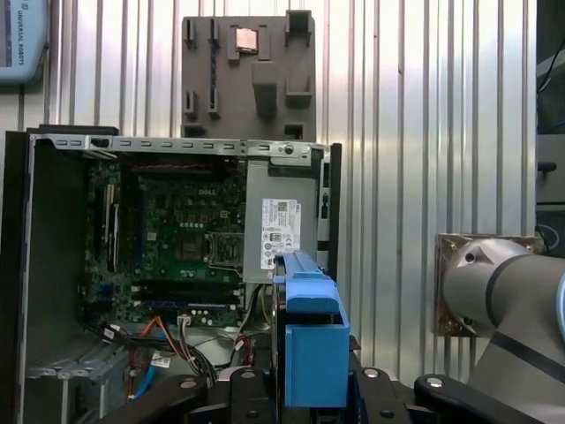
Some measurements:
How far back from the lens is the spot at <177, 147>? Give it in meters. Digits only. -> 0.373
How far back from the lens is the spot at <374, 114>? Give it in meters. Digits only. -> 0.555
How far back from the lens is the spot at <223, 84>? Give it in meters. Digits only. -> 0.542
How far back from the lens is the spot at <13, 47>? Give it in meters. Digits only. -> 0.509
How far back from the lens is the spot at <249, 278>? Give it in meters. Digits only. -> 0.387
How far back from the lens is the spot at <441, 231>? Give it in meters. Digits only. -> 0.551
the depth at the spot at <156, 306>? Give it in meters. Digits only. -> 0.506
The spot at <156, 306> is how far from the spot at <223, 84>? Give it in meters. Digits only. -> 0.349
